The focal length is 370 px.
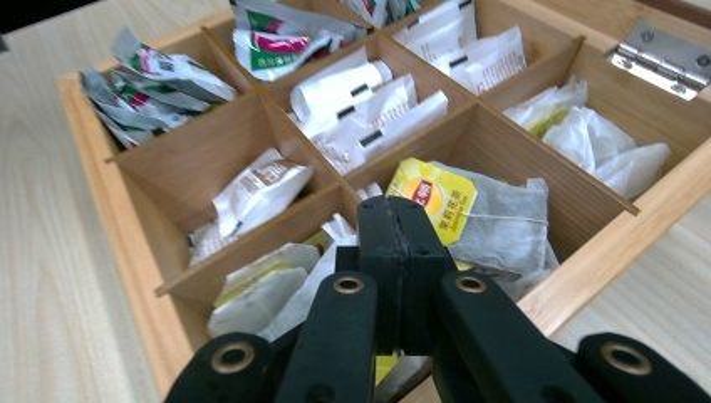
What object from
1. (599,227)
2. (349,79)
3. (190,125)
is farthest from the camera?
(349,79)

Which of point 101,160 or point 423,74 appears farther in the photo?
point 423,74

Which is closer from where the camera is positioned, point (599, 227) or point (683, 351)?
point (599, 227)

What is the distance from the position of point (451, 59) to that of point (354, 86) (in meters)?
0.050

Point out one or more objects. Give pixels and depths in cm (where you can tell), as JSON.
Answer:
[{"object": "tea bag", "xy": [493, 227], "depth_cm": 13.7}, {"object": "yellow tag", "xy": [430, 198]}]

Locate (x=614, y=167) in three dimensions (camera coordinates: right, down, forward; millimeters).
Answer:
(103, -14, 143)

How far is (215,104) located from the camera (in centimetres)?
17.8

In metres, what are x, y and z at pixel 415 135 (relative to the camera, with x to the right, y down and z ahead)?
(0.024, -0.027, 0.145)

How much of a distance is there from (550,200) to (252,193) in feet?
0.399

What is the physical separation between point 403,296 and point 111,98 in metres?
0.176

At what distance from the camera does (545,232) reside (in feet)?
0.443

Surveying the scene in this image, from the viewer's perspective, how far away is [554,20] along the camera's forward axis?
0.596 ft

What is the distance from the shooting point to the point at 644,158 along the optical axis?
14.7 centimetres

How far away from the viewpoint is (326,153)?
0.158 meters

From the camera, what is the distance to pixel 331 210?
136mm

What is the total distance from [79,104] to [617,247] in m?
0.229

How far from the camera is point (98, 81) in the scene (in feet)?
0.588

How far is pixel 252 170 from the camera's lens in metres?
0.183
